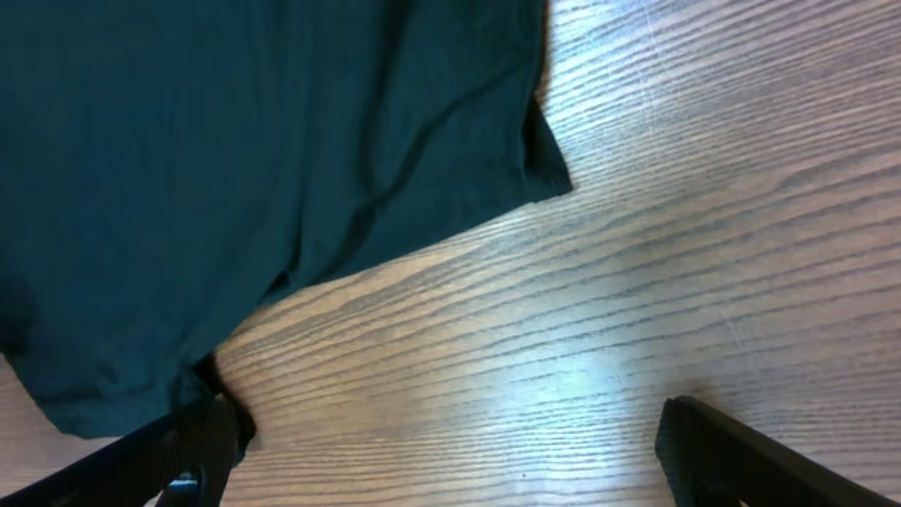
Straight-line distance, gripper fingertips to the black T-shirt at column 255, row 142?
258 mm

